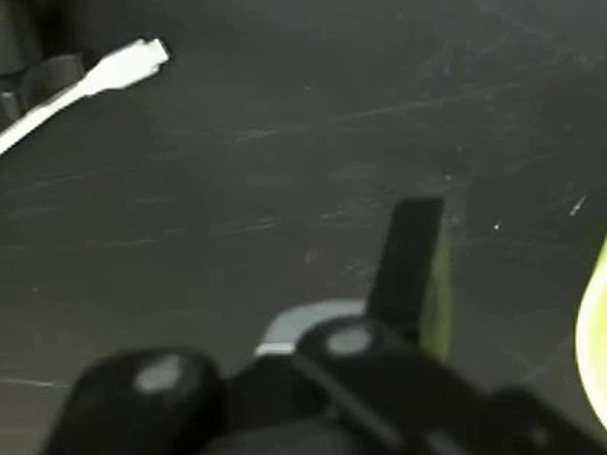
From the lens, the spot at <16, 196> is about 437 mm away.
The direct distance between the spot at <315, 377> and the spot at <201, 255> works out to 300 mm.
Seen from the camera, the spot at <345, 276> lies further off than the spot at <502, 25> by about 79 mm.
